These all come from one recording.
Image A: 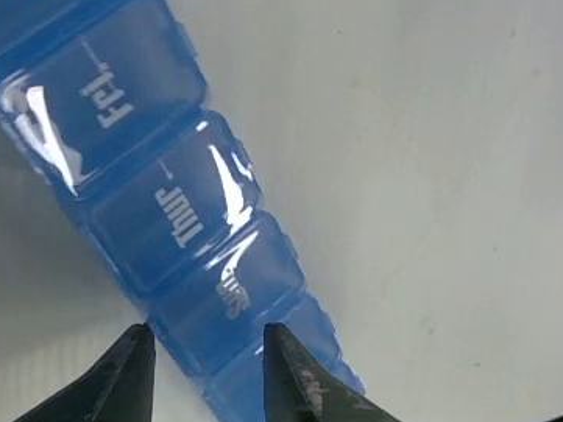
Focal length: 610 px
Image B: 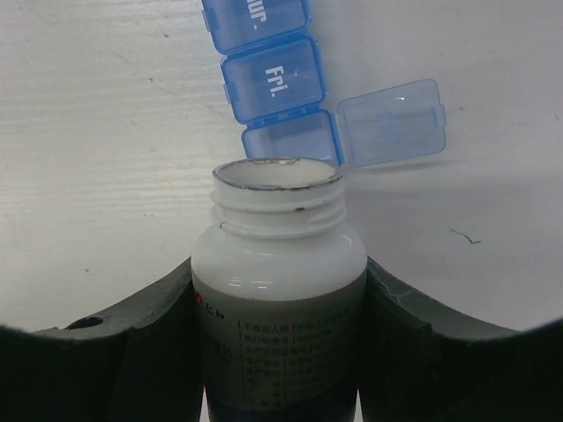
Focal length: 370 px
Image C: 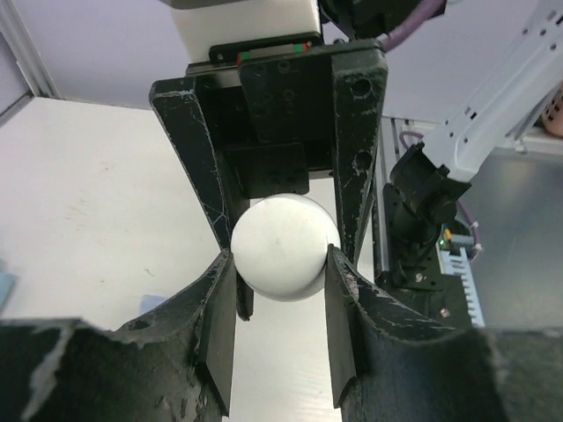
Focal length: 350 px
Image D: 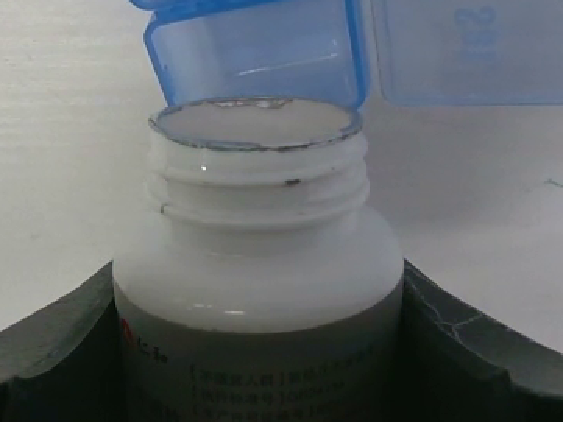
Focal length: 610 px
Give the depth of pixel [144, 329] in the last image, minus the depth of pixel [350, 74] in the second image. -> -7.3 centimeters
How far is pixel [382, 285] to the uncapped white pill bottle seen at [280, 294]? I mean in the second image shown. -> 3.1 centimeters
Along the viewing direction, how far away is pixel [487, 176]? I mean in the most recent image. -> 16.0 centimeters
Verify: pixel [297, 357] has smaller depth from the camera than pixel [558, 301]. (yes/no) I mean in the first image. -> Yes
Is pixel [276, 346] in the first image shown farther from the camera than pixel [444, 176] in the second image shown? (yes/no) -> No
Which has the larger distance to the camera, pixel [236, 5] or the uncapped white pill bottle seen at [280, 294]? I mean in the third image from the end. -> Pixel [236, 5]
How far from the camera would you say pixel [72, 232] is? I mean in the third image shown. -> 50.5 centimeters
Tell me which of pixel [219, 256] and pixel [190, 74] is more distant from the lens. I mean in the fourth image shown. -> Pixel [190, 74]
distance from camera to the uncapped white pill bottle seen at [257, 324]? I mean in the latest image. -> 8.6 centimeters
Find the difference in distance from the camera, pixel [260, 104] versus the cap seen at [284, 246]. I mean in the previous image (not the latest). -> 2.1 centimeters
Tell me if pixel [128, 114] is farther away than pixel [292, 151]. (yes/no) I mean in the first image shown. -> No
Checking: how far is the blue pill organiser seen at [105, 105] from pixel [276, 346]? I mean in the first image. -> 5.9 centimeters
